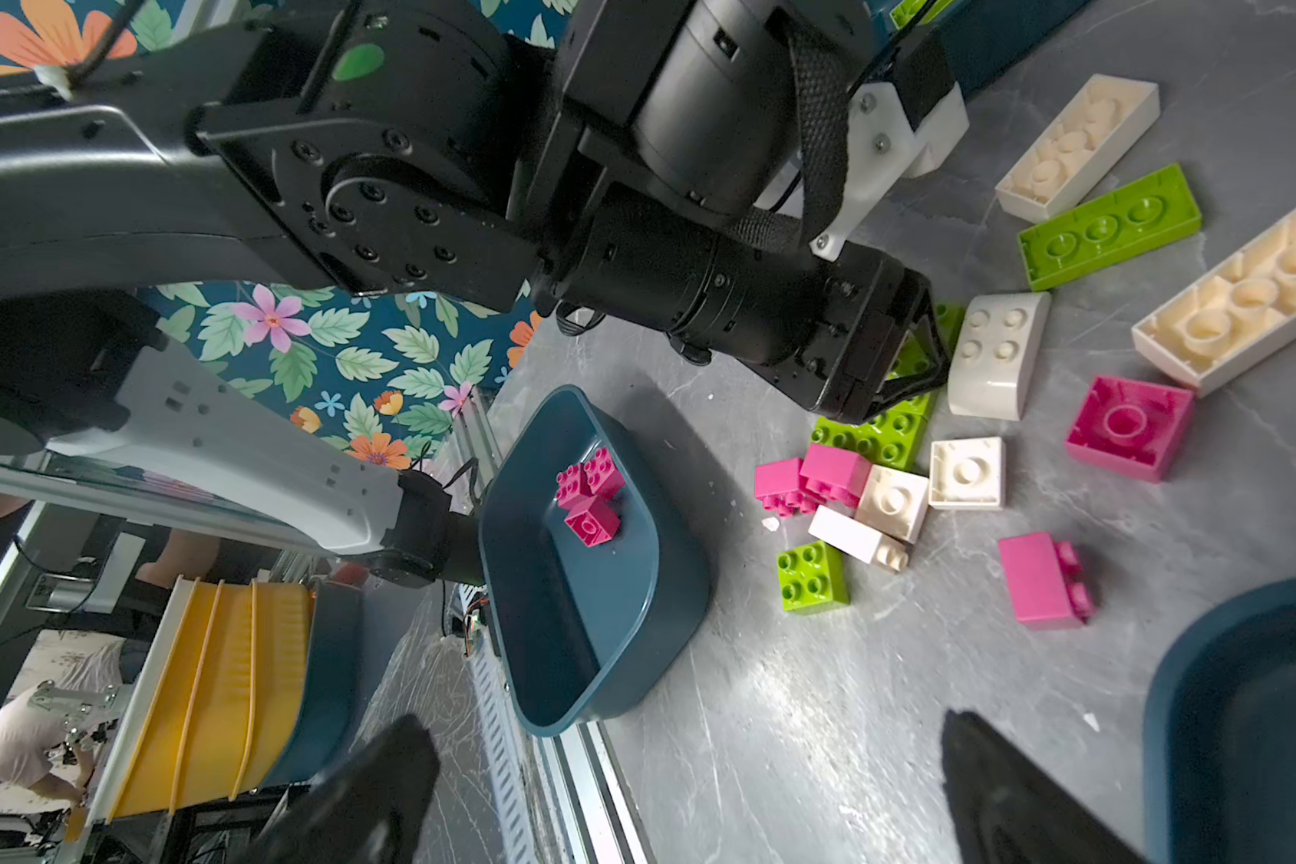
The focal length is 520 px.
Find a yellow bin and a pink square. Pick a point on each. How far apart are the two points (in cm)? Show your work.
Yellow bin: pixel (225, 707), depth ≈ 60.2 cm
Pink square: pixel (1126, 436), depth ≈ 20.6 cm
Offset across the image ≈ 76.9 cm
Depth offset = 60.2 - 20.6 = 39.6 cm
Distance = √(offset across the image² + depth offset²) = √(76.9² + 39.6²) = 86.5 cm
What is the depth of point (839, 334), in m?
0.22
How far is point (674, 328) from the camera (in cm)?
20.6
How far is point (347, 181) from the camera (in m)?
0.14
